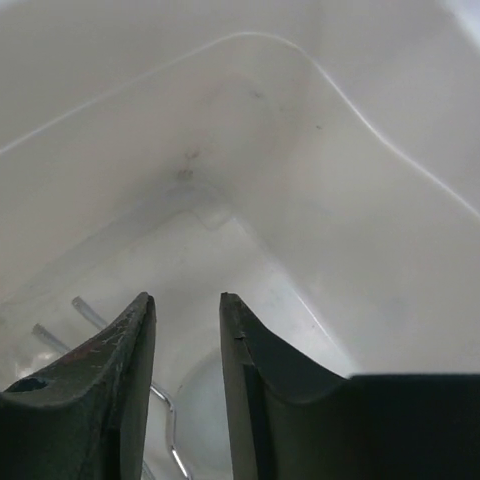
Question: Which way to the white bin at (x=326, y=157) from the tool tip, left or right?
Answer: right

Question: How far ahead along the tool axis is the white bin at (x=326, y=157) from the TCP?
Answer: 68 millimetres

